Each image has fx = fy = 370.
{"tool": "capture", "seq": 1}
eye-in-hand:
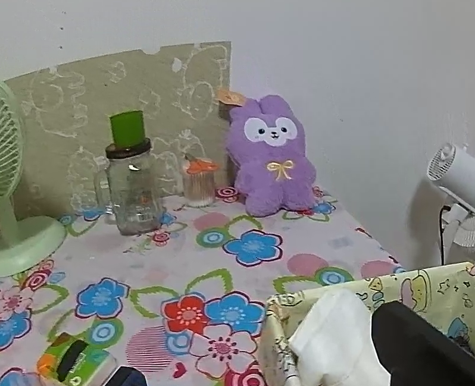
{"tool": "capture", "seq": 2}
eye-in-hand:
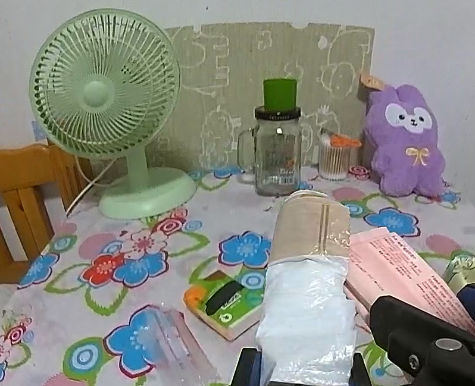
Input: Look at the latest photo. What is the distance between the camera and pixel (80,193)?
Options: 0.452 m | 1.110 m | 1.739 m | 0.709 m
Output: 0.709 m
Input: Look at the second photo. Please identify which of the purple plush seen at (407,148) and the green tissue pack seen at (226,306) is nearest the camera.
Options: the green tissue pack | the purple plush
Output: the green tissue pack
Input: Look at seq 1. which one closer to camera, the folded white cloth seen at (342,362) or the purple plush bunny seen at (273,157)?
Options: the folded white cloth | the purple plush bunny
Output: the folded white cloth
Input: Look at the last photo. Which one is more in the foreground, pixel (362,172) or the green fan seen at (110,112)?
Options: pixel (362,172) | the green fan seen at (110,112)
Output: the green fan seen at (110,112)
